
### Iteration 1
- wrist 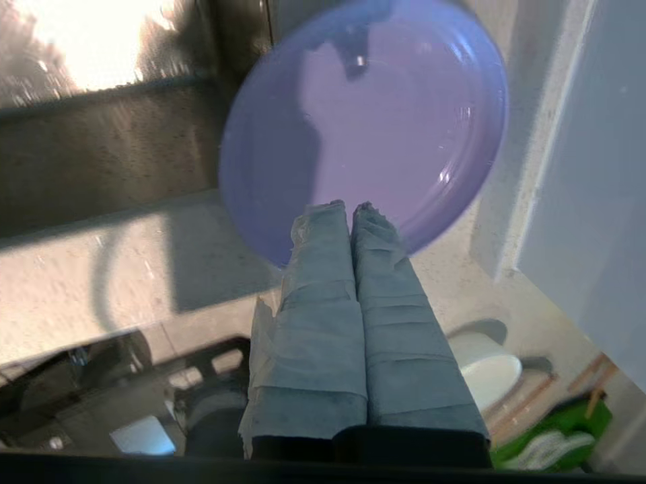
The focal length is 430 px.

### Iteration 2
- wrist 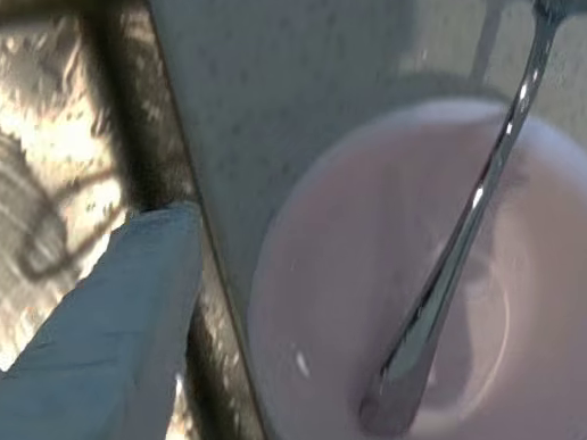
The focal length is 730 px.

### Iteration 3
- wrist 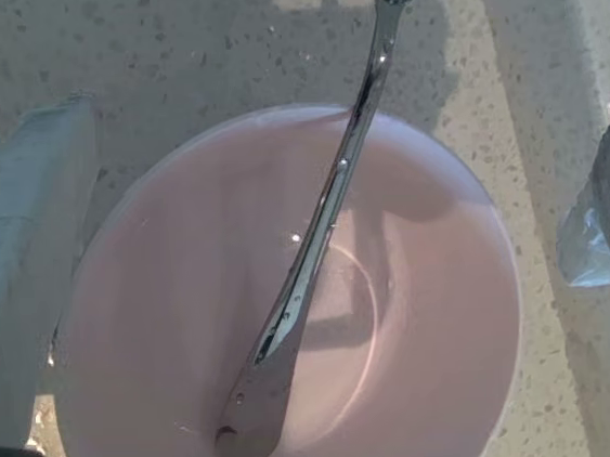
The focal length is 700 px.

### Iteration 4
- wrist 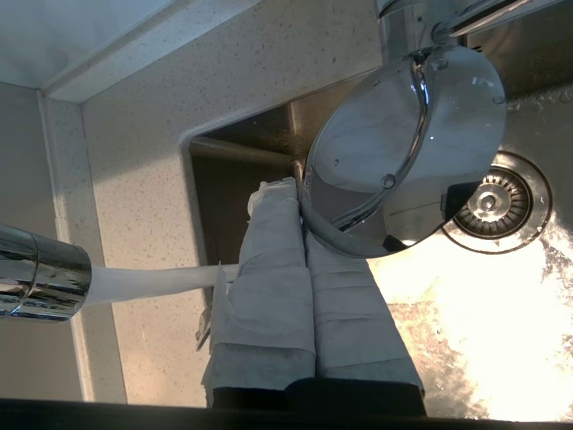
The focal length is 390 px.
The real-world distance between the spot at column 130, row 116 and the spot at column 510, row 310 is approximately 483 mm.
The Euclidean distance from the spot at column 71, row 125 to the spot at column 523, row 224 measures 542 mm.
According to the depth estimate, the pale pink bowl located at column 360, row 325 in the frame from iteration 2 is 237 mm from the camera.
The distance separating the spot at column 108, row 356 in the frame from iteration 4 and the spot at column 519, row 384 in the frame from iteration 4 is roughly 479 mm.
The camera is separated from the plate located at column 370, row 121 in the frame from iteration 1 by 281 mm.
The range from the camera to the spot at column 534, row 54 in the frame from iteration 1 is 274 mm.
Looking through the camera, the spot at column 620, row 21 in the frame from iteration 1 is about 240 mm away.
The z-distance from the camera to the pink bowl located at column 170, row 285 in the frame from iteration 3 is 194 mm.
